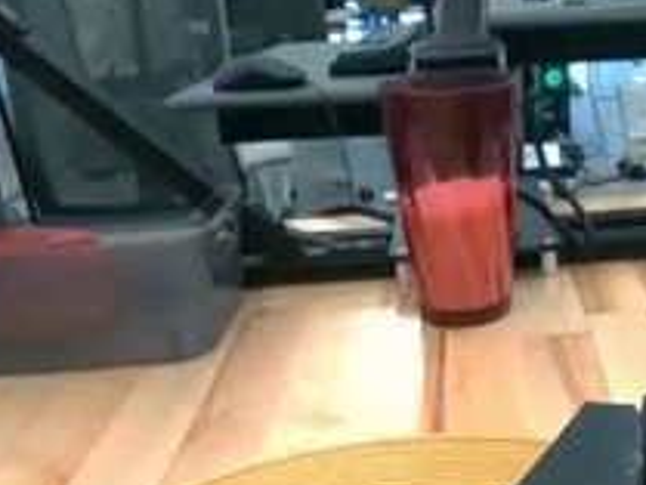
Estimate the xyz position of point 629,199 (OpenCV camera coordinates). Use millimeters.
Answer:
(273, -39, 867)

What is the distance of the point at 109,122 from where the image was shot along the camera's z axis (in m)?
0.759

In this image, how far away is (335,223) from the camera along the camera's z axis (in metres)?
0.906

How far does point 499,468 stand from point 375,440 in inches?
2.79

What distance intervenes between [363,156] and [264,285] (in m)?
0.553

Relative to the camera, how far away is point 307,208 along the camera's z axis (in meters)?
0.958

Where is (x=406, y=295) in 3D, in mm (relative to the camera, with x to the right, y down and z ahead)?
(63, 38, 730)

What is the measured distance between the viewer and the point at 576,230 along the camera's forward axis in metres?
0.774

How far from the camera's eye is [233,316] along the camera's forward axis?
0.719 metres

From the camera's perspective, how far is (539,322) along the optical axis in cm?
64.7

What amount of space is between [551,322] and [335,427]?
0.178 meters

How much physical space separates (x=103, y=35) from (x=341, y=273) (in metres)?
1.529

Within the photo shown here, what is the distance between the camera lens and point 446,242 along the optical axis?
2.136ft

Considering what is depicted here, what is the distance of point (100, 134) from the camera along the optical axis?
0.761 m

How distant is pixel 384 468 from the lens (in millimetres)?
490

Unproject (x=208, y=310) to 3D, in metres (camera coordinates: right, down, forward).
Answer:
(-0.067, 0.043, 0.665)

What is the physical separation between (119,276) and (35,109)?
217mm
